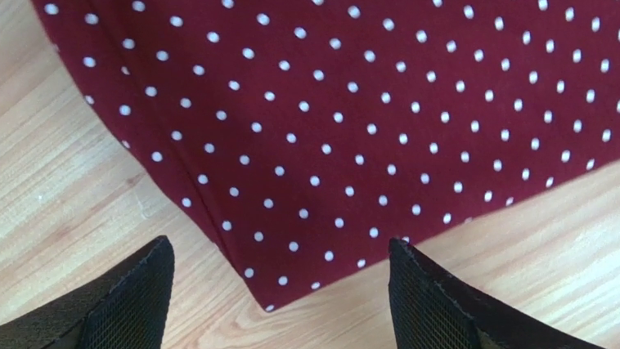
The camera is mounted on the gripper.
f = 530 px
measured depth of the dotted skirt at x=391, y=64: 18.9 cm
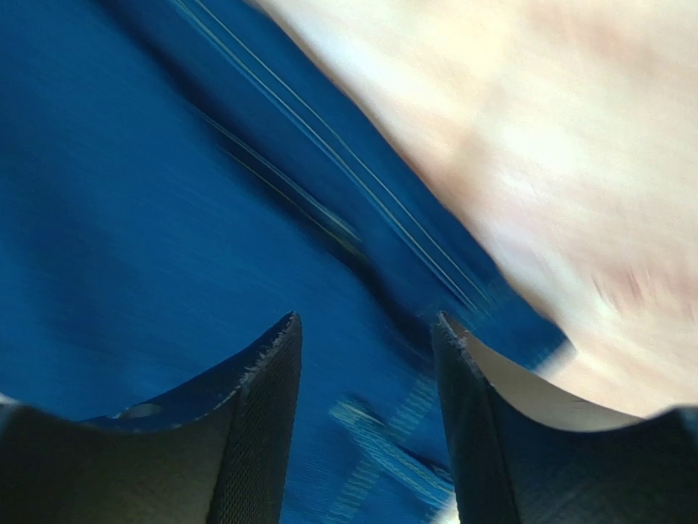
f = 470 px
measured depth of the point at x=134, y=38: 19.4 cm
